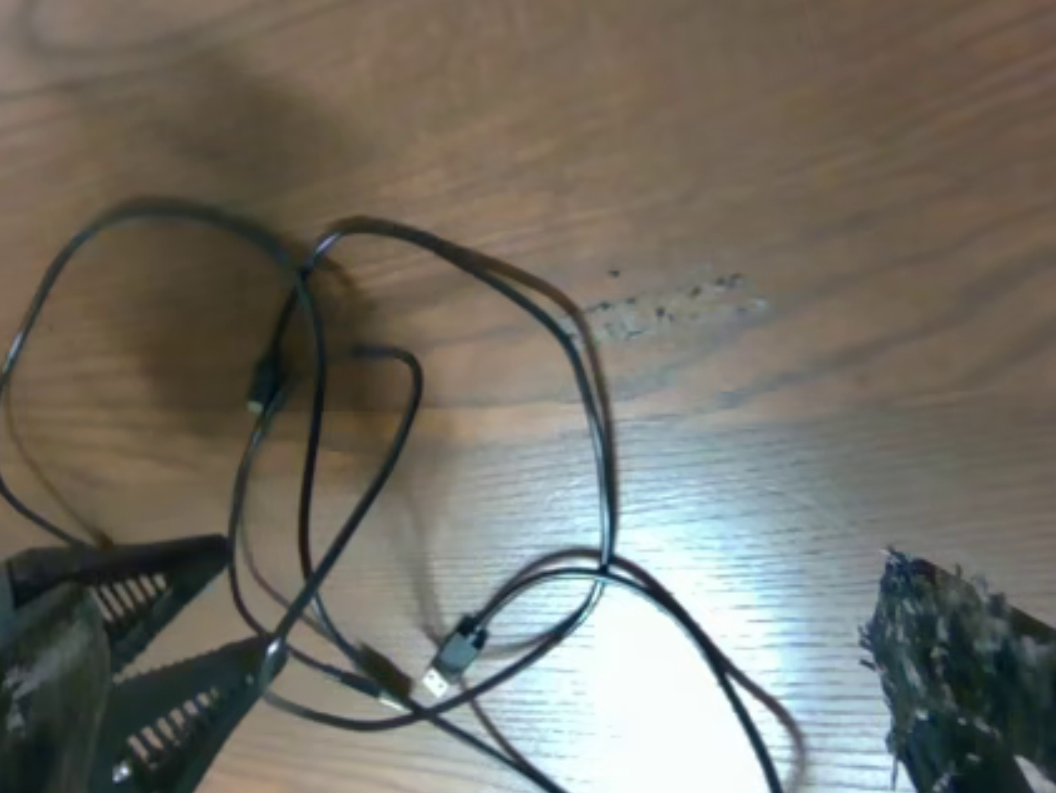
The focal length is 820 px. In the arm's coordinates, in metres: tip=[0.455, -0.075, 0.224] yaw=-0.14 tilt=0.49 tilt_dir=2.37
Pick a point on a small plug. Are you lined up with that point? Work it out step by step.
Small plug: pixel (465, 641)
Going straight down, the gripper lands at: (716, 368)
Error right in the image ≈ -0.105 m
Error up in the image ≈ -0.134 m
Image right, in the arm's axes = (cos(yaw), sin(yaw)) = (cos(-0.14), sin(-0.14)) = (0.990, -0.140)
Image up, in the arm's axes = (-sin(yaw), cos(yaw)) = (0.140, 0.990)
Move = error right × image right + error up × image up = -0.105 × (0.990, -0.140) + (-0.134) × (0.140, 0.990) = (-0.123, -0.118) m
New position = tip + move = (0.455, -0.075) + (-0.123, -0.118) = (0.332, -0.193) m
Length of the move = √((-0.123)² + (-0.118)²) = 0.170 m
Lined up (within 0.02 m)? 0.170 ≥ 0.02, so no
